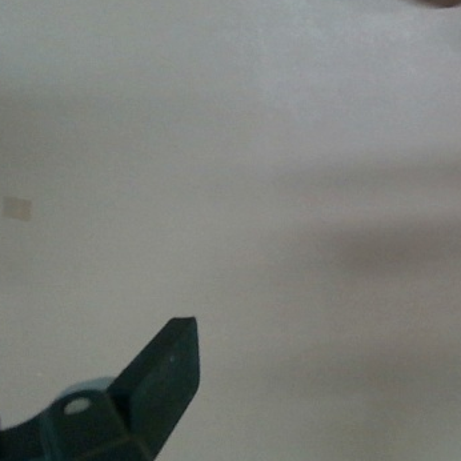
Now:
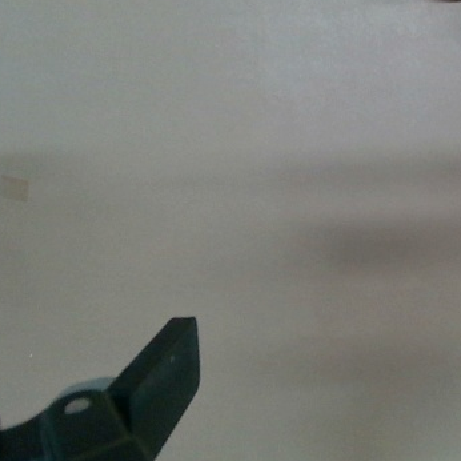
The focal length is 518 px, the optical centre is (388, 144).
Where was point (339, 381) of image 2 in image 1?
[345, 391]
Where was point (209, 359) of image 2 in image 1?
[215, 372]
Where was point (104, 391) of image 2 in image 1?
on the gripper
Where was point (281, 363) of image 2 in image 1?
[287, 374]
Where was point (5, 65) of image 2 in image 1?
[5, 87]
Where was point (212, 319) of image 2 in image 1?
[217, 332]
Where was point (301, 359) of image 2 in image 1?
[307, 369]
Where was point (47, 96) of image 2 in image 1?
[46, 116]
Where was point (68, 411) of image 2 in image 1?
on the gripper
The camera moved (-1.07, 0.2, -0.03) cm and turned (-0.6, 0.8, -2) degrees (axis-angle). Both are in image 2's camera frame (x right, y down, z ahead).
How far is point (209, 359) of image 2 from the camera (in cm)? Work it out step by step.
Match in image 1: (215, 372)
Lens distortion: small
Corrected for the turn = (215, 372) rotated by (0.6, -0.8, 2) degrees = (200, 360)
Shift in x = 200 - 209 = -9 px, too small to triangulate
Depth ≈ 58.2 cm
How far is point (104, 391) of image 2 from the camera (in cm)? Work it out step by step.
Match in image 1: it moves with the camera, so can't triangulate
Depth ≈ 11.2 cm
